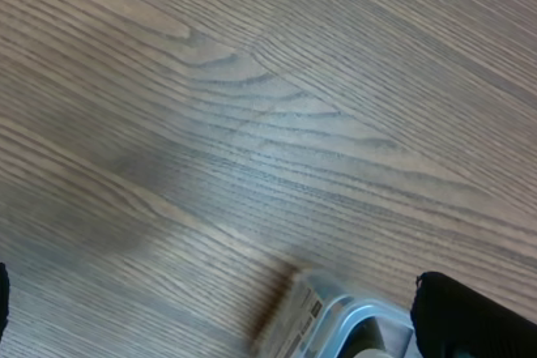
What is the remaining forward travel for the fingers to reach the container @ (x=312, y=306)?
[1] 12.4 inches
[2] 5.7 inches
2
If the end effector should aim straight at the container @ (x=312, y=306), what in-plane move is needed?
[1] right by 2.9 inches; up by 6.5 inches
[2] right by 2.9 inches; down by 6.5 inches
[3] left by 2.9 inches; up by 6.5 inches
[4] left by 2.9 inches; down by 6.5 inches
2
